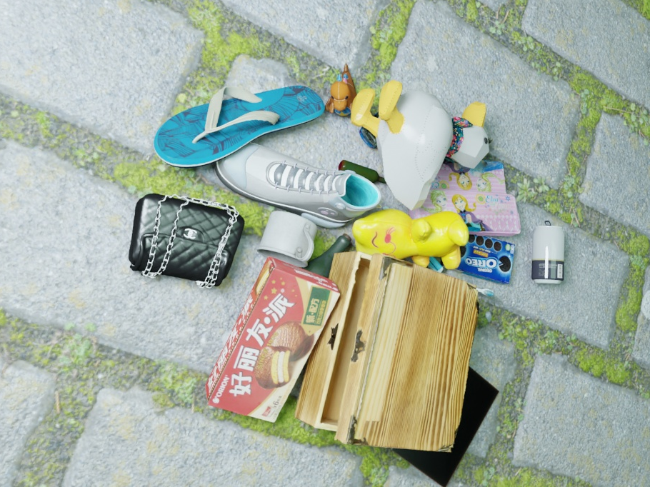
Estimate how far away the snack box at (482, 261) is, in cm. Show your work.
Opposite edges: (460, 251), (512, 262)
Actual size across the line of sight ≈ 10.4 cm
Apparent size = √((512 − 460)² + (262 − 251)²) = 53 px
Focal length ≈ 660 px
Depth = focal length × actual size / apparent size = 660 × 10.4 / 53 = 129.5 cm
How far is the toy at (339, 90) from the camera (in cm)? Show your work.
Opposite edges: (347, 64), (332, 112)
Actual size across the line of sight ≈ 8.8 cm
Apparent size = √((347 − 332)² + (112 − 64)²) = 50 px
Depth = focal length × actual size / apparent size = 660 × 8.8 / 50 = 116.2 cm
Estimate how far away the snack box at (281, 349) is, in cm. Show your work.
Opposite edges: (306, 270), (236, 413)
Actual size across the line of sight ≈ 24.5 cm
Apparent size = √((306 − 236)² + (413 − 270)²) = 159 px
Depth = focal length × actual size / apparent size = 660 × 24.5 / 159 = 101.7 cm
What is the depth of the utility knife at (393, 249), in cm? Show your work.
Opposite edges: (374, 242), (442, 264)
Actual size across the line of sight ≈ 13.3 cm
Apparent size = √((442 − 374)² + (264 − 242)²) = 71 px
Depth = focal length × actual size / apparent size = 660 × 13.3 / 71 = 123.6 cm
